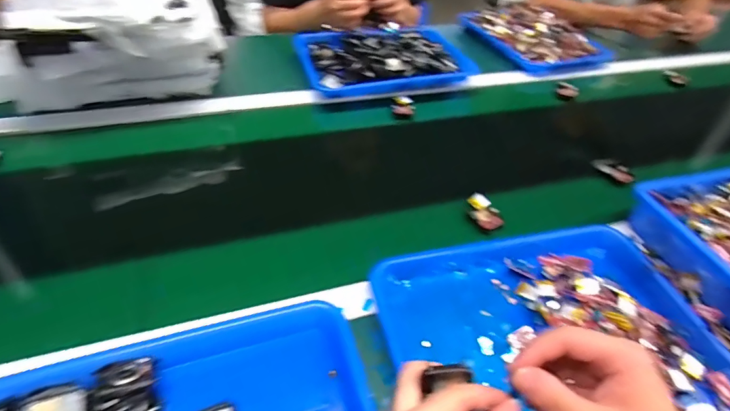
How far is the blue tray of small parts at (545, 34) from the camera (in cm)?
103.6
